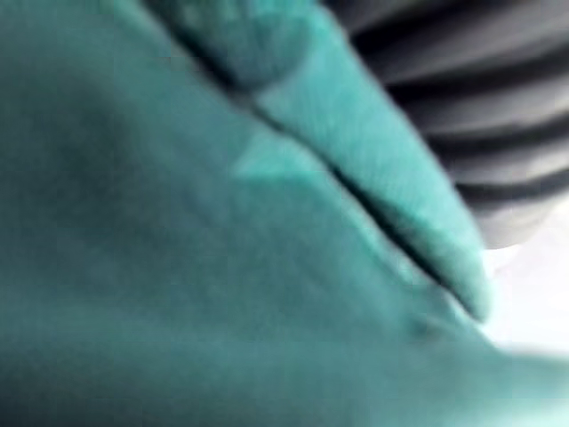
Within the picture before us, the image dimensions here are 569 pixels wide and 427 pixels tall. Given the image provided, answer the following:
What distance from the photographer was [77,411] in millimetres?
28

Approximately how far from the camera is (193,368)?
0.034m

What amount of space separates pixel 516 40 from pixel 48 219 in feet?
0.251

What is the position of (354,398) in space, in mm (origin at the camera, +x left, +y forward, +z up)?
(-8, 36, -23)

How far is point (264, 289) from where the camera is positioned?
4.0 centimetres

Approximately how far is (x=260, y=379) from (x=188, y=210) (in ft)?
0.084

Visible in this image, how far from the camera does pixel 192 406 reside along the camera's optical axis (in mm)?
36

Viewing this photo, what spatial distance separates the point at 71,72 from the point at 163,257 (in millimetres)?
29

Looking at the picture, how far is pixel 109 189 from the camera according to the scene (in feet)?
0.124

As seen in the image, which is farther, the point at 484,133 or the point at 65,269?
the point at 484,133

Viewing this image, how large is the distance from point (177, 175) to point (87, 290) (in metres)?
0.019

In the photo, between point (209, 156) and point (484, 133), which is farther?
point (484, 133)

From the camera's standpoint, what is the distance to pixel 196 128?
0.042m

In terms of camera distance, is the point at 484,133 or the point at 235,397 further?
the point at 484,133

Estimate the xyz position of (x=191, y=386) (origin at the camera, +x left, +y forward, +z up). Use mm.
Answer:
(14, 37, -23)

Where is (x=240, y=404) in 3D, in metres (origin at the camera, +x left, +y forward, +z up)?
(0.006, 0.033, -0.022)

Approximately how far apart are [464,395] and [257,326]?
0.032 m

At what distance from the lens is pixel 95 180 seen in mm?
37

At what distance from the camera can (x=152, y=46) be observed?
0.042 m

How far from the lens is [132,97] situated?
0.040m

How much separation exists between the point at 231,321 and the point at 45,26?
0.048 meters
